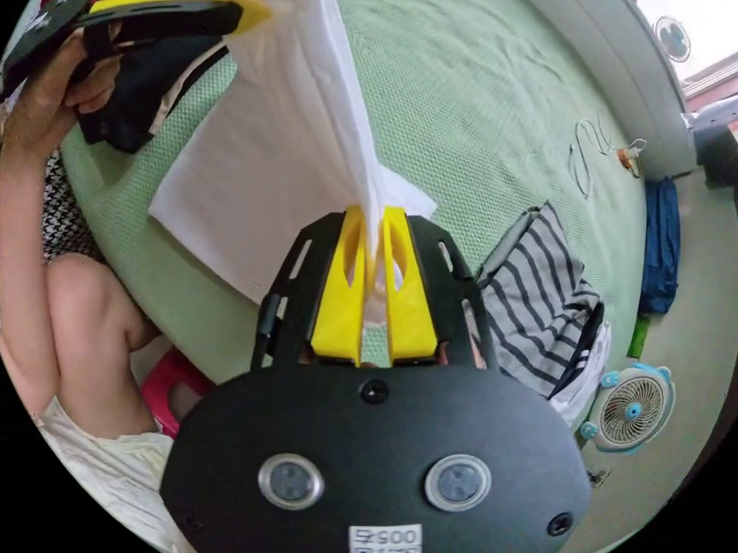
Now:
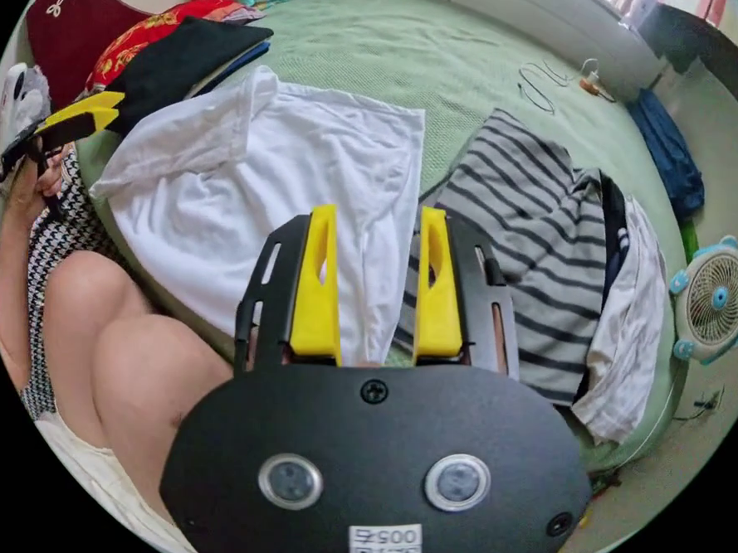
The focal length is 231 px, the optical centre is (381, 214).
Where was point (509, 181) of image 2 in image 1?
[525, 298]
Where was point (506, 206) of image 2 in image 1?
[512, 324]
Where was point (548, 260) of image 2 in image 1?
[518, 370]
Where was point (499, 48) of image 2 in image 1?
[564, 87]
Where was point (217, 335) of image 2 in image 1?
hidden
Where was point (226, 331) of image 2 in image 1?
hidden
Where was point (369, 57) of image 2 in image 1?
[438, 68]
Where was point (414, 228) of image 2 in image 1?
hidden
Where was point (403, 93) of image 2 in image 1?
[465, 145]
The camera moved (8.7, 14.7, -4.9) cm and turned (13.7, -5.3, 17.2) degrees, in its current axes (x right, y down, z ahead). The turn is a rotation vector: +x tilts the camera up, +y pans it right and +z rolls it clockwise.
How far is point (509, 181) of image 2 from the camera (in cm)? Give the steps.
Match in image 1: (525, 298)
Lens distortion: too large to triangulate
Depth ≈ 26.9 cm
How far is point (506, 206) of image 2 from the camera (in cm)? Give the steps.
Match in image 1: (512, 324)
Lens distortion: too large to triangulate
Depth ≈ 25.2 cm
